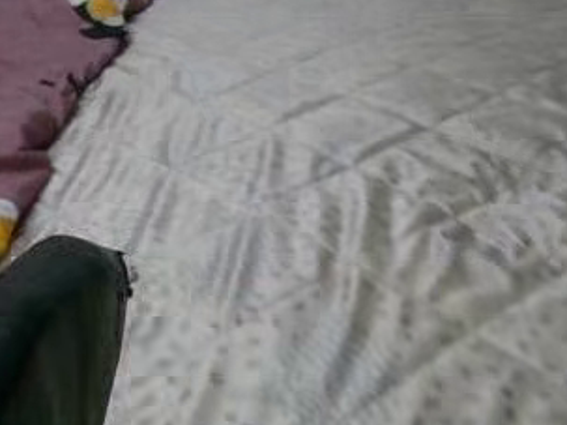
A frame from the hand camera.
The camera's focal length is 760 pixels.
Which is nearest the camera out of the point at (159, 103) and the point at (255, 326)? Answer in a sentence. The point at (255, 326) is closer to the camera.
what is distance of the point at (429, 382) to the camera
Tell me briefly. Roughly 39.2 centimetres.
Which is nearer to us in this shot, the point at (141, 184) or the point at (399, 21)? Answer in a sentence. That would be the point at (141, 184).
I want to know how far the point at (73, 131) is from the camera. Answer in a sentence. Its depth is about 67.0 centimetres.
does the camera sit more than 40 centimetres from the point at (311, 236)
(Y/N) Y.
